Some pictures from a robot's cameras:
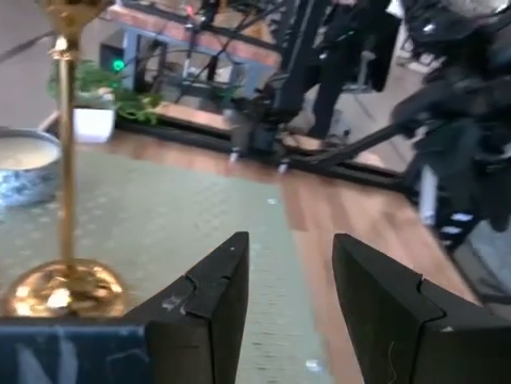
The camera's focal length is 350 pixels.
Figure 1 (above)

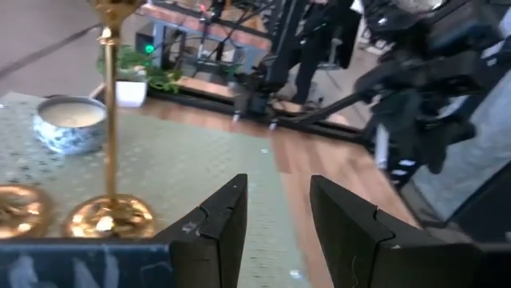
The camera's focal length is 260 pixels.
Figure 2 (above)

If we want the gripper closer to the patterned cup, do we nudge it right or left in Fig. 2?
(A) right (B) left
(B) left

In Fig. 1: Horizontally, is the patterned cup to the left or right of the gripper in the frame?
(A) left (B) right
(A) left

